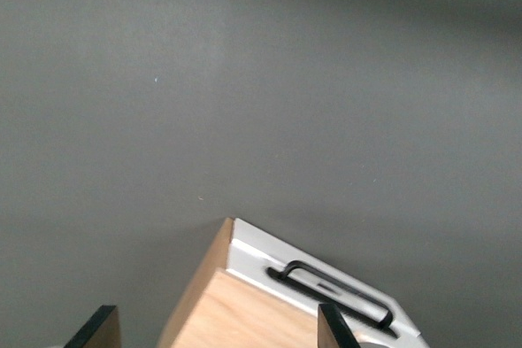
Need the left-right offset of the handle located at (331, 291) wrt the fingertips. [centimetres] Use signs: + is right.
+13.4
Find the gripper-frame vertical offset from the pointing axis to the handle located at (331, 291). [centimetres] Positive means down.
+9.4
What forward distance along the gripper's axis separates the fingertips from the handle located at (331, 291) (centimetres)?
30.1
